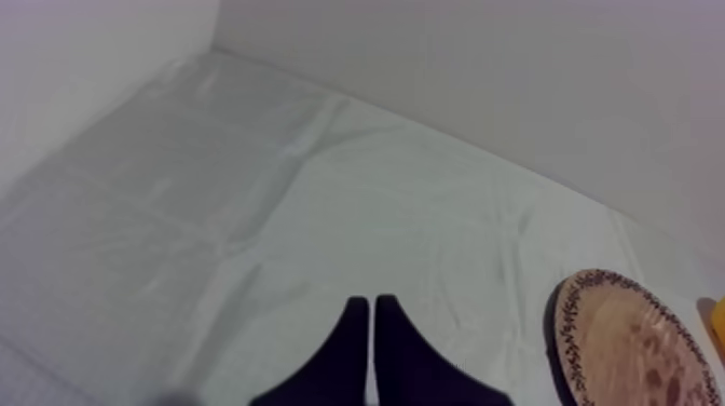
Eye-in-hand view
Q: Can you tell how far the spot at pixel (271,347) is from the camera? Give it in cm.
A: Somewhere near 29.2 cm.
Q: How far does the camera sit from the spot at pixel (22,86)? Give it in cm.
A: The camera is 29.5 cm from the spot at pixel (22,86).
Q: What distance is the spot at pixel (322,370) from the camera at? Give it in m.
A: It's 0.074 m away.
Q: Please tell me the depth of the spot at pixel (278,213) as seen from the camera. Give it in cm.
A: The camera is 39.5 cm from the spot at pixel (278,213).
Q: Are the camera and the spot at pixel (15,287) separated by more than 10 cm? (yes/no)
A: yes
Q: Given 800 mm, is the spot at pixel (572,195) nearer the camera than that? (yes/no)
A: yes
